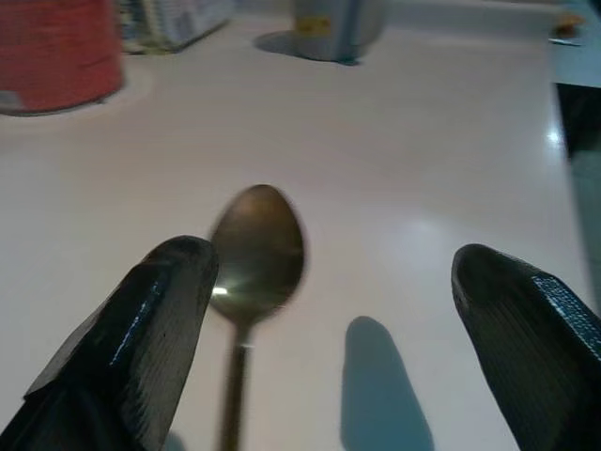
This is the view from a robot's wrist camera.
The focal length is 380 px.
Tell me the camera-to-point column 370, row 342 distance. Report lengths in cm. Somewhere near 13.5 cm.
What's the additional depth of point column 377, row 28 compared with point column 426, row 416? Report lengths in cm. 23.1 cm.
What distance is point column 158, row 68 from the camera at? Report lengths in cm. Roughly 36.2 cm.
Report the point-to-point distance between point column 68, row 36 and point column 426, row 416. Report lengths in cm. Around 29.7 cm, point to point.
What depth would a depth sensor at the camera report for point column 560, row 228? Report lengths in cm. Maybe 17.8 cm.
